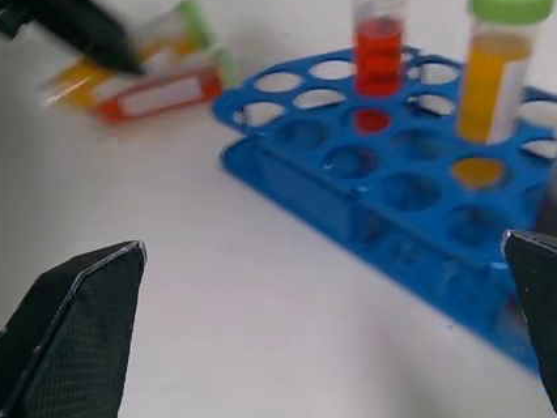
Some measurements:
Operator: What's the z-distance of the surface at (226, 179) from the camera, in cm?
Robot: roughly 32.1 cm
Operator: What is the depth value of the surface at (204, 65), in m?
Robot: roughly 0.376 m
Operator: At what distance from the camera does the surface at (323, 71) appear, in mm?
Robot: roughly 399 mm
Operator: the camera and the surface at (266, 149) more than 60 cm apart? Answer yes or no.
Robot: no
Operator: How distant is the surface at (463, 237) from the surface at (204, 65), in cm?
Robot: roughly 23.4 cm
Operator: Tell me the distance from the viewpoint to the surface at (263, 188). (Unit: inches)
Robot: roughly 12.0 in
